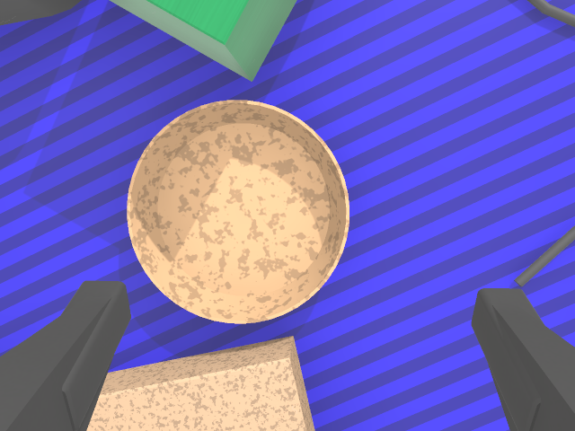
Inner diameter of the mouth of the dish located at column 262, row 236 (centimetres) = 8
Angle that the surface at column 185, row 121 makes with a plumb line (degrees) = 20
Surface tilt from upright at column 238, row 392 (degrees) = 90
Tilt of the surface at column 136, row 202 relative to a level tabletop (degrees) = 72
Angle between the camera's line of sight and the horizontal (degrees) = 84
